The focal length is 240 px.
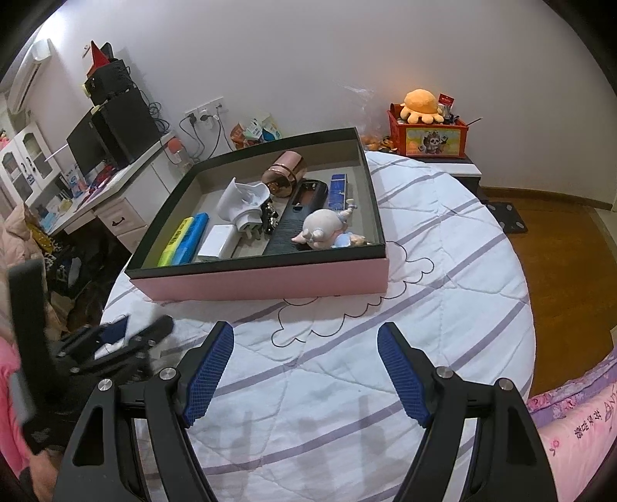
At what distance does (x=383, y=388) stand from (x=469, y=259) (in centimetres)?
14.6

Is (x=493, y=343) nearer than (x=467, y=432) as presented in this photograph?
No

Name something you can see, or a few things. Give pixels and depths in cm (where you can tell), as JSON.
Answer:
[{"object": "box", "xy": [270, 278], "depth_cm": 19.6}, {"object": "orange plush", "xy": [422, 104], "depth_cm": 70.2}, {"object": "monitor", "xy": [87, 143]}]

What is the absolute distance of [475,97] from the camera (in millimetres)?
711

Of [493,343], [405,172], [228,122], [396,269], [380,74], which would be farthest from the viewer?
[228,122]

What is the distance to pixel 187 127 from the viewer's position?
1.03 meters

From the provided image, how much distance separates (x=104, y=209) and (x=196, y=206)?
92.5cm

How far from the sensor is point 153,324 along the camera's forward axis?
17.0 centimetres

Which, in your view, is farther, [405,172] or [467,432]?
[405,172]

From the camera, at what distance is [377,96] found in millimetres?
853

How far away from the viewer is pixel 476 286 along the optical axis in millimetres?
173

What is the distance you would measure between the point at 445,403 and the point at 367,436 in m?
0.10

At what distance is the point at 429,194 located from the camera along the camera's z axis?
10.04 inches

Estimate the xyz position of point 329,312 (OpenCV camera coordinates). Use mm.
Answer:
(21, 41, 200)

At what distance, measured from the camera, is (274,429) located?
14.6 centimetres

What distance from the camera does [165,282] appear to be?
22.3 centimetres

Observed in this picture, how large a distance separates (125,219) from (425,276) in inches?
47.41

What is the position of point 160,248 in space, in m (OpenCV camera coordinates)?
(-0.198, -0.022, 0.285)
